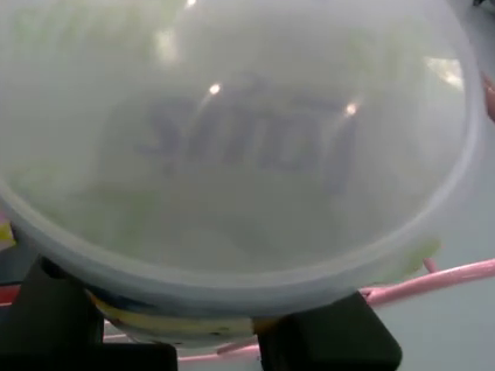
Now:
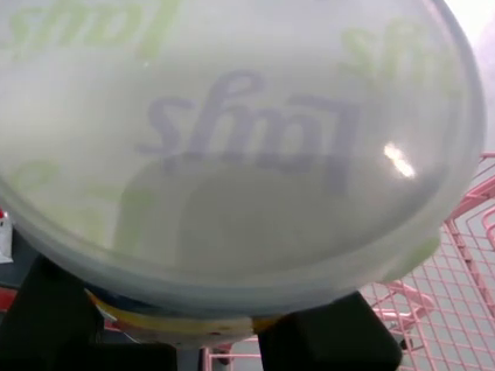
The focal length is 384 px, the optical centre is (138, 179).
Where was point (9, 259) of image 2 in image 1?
out of view
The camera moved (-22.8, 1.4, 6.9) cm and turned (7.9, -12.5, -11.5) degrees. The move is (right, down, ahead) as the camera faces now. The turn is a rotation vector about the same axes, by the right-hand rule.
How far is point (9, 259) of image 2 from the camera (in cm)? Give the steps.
Same point in image 1: out of view, so can't triangulate
Depth by eye ~ 61.5 cm
